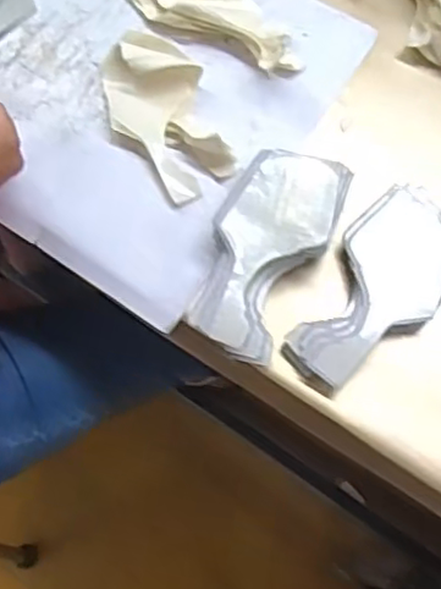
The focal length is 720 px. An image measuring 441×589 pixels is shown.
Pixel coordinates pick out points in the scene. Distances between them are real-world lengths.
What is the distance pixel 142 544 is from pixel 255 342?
0.78 m

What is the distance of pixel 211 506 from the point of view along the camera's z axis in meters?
1.30

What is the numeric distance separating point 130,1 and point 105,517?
87.4 centimetres

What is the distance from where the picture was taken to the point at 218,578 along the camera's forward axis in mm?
1267

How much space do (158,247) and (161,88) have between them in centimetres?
16.4

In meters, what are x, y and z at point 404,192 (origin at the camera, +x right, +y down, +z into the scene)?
(0.169, -0.094, 0.667)

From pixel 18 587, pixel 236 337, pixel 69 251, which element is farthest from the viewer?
pixel 18 587

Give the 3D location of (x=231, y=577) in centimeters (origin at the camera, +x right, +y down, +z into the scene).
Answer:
(1.7, 48.0, 126.7)

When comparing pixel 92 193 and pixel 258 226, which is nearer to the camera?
pixel 258 226

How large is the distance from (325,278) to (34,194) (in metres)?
0.29

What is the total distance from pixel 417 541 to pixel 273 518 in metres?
0.24

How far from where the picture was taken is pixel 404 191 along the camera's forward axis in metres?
0.67

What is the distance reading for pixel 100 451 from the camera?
1277 mm

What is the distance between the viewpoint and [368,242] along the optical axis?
64.6 cm

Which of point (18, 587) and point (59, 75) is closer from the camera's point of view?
point (59, 75)

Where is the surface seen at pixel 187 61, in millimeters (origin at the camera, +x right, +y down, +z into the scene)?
(-33, -232, 703)

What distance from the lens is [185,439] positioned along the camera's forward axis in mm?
1311

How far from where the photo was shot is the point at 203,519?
4.240ft

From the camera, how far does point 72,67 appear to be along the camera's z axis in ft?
2.39

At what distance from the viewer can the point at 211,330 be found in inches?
23.60

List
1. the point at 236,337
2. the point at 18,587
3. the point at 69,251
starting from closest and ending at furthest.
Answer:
the point at 236,337, the point at 69,251, the point at 18,587

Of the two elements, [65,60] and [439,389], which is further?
[65,60]

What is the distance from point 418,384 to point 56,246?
351 millimetres
